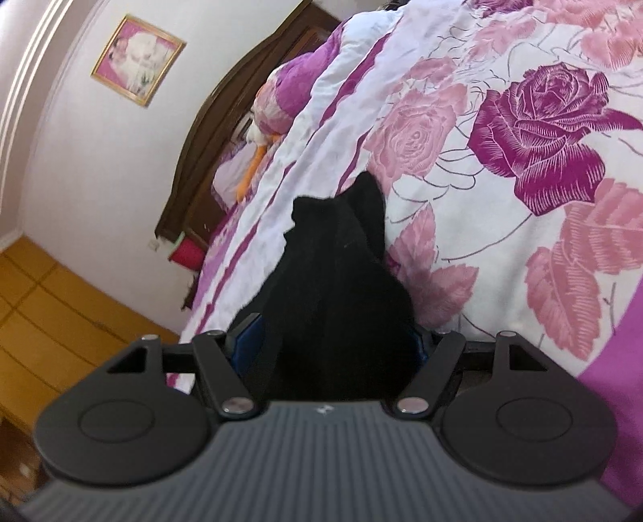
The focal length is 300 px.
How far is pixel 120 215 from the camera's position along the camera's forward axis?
210.2 centimetres

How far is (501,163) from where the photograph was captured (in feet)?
0.41

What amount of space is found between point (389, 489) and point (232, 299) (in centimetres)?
45.5

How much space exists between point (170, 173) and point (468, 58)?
231.7cm

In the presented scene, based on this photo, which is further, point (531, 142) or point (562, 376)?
point (531, 142)

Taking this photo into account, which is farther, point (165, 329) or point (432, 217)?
point (165, 329)

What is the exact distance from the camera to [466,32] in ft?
0.75

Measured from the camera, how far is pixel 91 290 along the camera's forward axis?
7.358 ft

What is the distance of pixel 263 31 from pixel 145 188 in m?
1.51

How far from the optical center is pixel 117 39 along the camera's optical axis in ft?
4.83

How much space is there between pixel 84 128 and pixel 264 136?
1.78 metres

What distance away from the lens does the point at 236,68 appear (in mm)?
1774

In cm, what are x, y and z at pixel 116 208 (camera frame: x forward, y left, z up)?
(207.3, 178.6, 33.2)

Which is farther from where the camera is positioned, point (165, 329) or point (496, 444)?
point (165, 329)

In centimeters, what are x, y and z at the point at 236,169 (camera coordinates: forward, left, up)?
(188.3, 59.7, 51.9)

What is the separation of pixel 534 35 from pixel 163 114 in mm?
2356

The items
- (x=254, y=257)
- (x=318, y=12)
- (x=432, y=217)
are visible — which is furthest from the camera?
(x=318, y=12)

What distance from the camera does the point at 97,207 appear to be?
2031 millimetres

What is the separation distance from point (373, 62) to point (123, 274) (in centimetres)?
279.0

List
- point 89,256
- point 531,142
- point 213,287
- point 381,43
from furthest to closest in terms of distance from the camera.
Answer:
point 89,256, point 213,287, point 381,43, point 531,142

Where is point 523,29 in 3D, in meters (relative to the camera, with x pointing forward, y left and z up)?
(0.147, -0.156, 0.172)

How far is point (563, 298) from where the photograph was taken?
0.245 ft

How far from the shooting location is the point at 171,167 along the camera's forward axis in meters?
2.03
